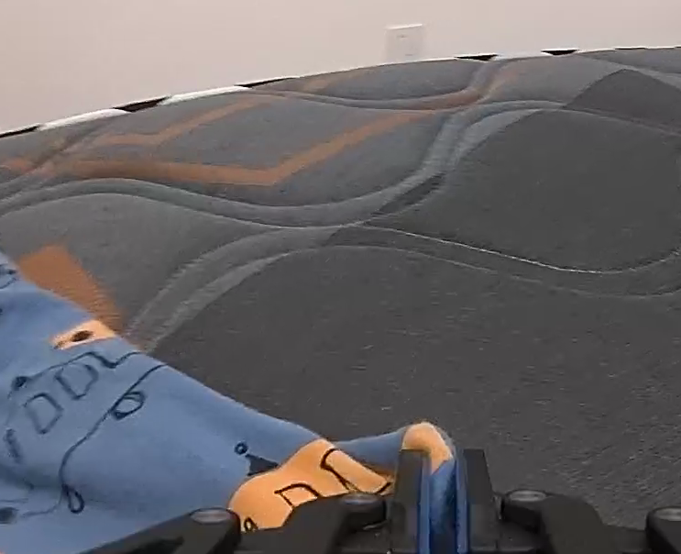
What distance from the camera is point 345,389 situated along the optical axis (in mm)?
250

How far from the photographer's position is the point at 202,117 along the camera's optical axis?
48.3 centimetres

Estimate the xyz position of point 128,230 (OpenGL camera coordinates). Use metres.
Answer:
(-0.113, 0.025, -0.349)

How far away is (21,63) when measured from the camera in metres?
1.232

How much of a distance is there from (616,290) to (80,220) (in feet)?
0.921

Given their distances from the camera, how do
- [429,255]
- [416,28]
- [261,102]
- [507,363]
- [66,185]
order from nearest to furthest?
[507,363] → [429,255] → [66,185] → [261,102] → [416,28]

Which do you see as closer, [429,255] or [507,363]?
[507,363]

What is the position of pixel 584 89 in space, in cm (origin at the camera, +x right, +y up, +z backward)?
(20.4, 16.2, -53.8)

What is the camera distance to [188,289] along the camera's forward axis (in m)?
0.305

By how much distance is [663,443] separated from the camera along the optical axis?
0.724 ft

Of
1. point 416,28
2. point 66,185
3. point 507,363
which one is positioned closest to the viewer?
point 507,363

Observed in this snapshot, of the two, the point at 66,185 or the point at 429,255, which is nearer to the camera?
the point at 429,255

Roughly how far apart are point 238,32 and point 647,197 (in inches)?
45.25

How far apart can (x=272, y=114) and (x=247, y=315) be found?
23.5 cm

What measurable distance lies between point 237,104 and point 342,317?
0.274m

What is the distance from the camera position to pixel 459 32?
149.2 centimetres

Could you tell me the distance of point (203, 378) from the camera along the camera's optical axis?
0.841ft

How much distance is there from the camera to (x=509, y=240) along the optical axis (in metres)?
0.335

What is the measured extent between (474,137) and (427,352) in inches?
8.84

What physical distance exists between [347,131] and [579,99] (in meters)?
0.205

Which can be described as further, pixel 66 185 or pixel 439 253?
pixel 66 185

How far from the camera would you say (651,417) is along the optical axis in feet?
0.757

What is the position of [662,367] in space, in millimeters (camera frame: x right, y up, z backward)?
(130, -37, -253)
